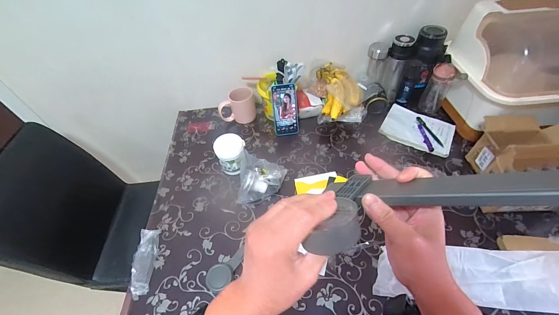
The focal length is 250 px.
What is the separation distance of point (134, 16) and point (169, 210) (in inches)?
29.41

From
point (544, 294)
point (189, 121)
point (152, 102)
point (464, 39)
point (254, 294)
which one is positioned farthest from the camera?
point (152, 102)

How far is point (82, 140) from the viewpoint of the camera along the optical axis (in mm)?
1030

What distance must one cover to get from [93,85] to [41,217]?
516mm

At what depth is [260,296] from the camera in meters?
0.21

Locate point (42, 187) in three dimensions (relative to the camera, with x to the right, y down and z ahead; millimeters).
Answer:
(-753, 95, 785)

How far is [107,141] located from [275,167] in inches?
32.90

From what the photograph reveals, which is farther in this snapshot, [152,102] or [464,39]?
[152,102]

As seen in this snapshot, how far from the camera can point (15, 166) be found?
2.419 feet

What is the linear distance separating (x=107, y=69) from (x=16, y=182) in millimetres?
494

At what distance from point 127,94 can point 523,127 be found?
135.5cm

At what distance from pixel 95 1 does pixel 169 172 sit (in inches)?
24.98

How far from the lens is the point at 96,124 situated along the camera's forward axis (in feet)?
3.39

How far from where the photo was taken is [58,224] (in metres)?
0.81

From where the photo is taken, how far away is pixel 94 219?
0.93 metres

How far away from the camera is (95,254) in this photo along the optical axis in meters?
0.89

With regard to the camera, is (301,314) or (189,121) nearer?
(301,314)

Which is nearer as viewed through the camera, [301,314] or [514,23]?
[301,314]

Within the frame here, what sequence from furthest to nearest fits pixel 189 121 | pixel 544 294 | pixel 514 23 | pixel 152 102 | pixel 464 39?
pixel 152 102 > pixel 189 121 > pixel 464 39 > pixel 514 23 > pixel 544 294

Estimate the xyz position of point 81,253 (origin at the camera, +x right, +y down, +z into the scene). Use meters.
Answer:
(-0.685, 0.332, 0.856)

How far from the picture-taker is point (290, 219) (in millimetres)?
212

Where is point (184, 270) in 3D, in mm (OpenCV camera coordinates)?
(-226, 269, 588)

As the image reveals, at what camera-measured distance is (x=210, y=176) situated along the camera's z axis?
2.515ft
